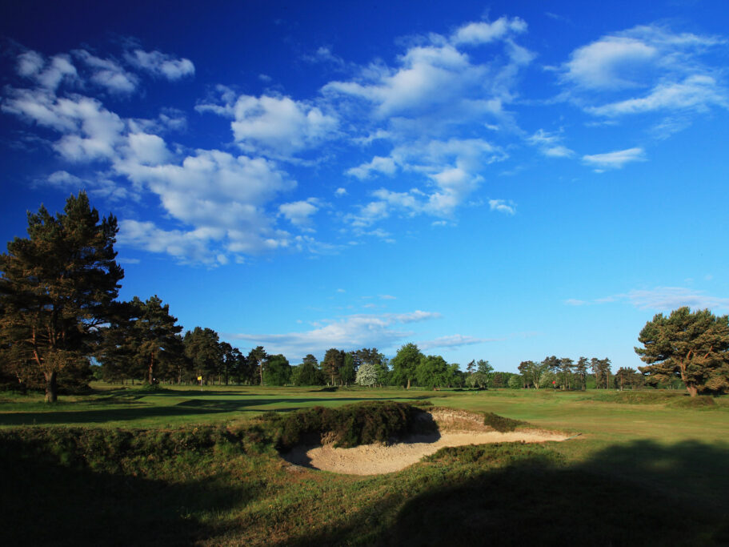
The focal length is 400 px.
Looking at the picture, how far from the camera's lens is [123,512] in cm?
1066

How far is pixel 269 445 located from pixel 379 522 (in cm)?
877

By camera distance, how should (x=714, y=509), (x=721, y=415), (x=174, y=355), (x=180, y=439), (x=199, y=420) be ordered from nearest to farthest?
(x=714, y=509)
(x=180, y=439)
(x=199, y=420)
(x=721, y=415)
(x=174, y=355)

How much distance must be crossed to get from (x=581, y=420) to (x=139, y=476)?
83.7 ft

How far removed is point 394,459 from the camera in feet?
62.3

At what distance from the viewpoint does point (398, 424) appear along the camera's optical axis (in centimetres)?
2150

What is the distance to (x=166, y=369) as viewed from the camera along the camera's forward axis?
238ft

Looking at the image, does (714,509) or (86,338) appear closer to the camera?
(714,509)

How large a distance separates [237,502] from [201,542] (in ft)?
9.52

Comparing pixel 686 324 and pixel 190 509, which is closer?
pixel 190 509

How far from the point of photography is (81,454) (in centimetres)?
1229

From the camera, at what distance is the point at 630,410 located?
1332 inches

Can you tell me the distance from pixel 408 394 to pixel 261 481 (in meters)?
58.3

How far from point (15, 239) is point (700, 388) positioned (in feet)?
234

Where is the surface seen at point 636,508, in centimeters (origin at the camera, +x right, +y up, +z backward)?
(484, -418, -719)

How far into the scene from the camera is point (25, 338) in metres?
30.2

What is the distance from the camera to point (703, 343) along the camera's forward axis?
4791 centimetres

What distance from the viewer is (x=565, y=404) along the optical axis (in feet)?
137

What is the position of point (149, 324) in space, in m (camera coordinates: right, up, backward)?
(-34.64, -8.27, -65.09)

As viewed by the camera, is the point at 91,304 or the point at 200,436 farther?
the point at 91,304

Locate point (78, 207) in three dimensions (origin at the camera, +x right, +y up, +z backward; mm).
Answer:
(-22674, 5244, -32014)

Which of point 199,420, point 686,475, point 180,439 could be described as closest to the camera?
point 686,475

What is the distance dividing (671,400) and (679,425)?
22510 millimetres
